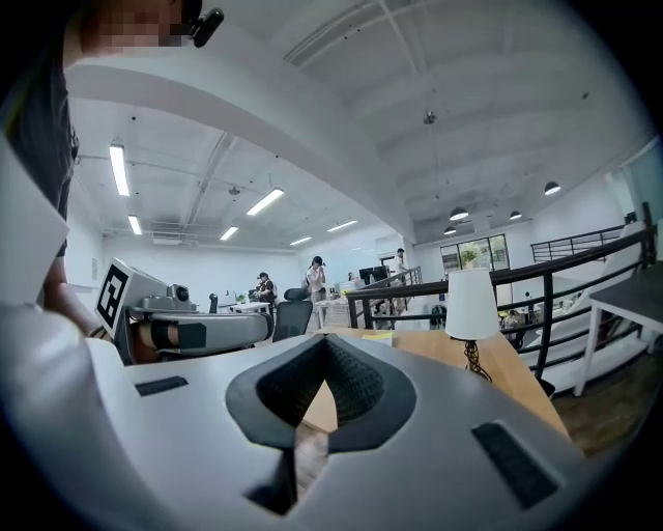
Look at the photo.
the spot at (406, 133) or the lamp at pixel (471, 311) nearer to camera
Pretty sure it's the lamp at pixel (471, 311).
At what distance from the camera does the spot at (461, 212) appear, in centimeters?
It's about 325.9 centimeters away.
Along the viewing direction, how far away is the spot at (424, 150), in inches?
Around 114.9 inches.
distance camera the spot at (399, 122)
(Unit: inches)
Looks like 87.8 inches.
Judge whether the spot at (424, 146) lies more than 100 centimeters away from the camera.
yes
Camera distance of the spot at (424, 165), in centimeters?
Close to 342.0 centimeters.
